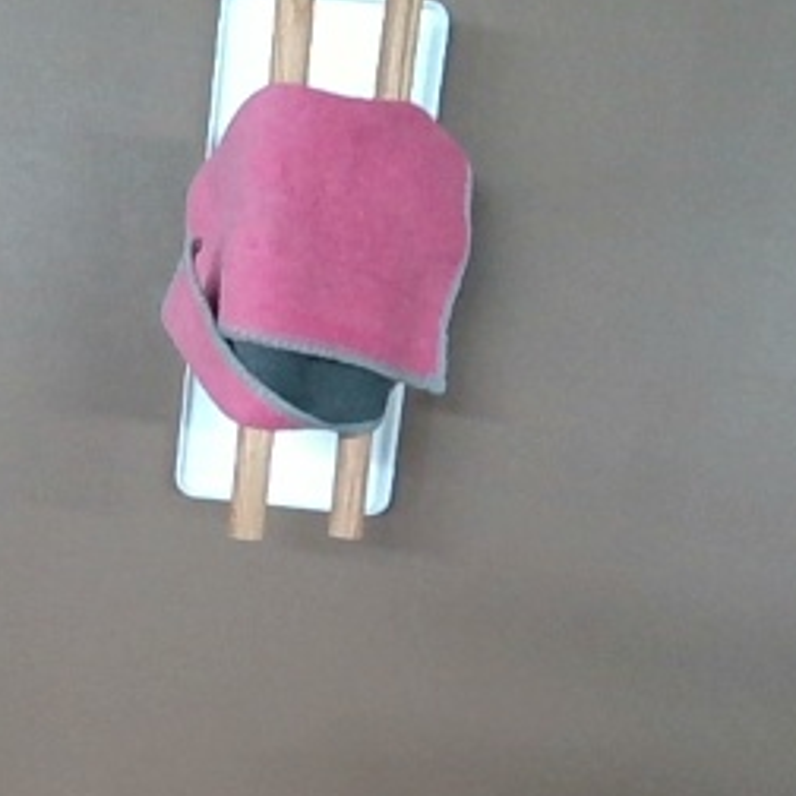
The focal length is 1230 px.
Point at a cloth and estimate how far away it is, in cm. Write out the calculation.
Pixel: (311, 298)
Edges: (289, 426), (348, 100)
Span in pixels = √((348 − 289)² + (426 − 100)²) = 331 px
Physical span ≈ 12.4 cm
Distance = focal length × physical span / span in pixels = 1230 × 12.4 / 331 = 46.1 cm
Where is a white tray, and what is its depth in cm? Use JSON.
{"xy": [345, 14], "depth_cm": 55.9}
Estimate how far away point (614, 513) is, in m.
0.611
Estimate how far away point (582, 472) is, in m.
0.607
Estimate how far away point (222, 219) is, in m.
0.479
